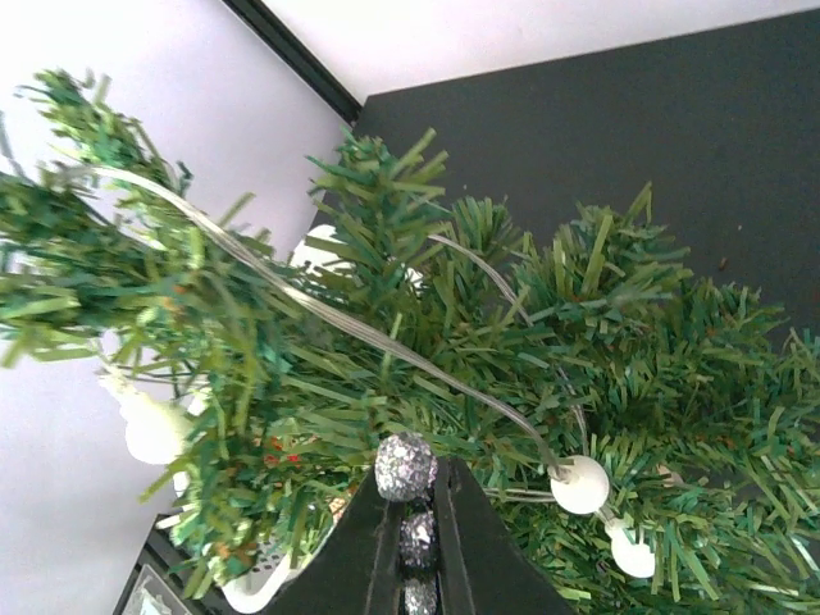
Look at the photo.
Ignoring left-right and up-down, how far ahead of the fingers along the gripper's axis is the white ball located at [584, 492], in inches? ~1.1in
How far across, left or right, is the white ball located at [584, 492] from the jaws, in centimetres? 4.5cm right
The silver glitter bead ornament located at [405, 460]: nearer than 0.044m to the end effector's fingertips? yes
